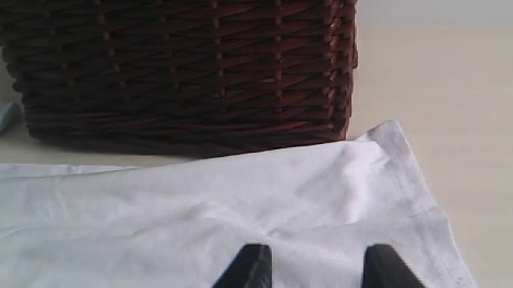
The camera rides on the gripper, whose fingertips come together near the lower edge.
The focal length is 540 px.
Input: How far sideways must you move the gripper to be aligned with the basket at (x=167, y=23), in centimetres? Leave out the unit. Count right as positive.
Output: -10.2
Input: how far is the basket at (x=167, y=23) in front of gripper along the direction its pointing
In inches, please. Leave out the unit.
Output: 11.4
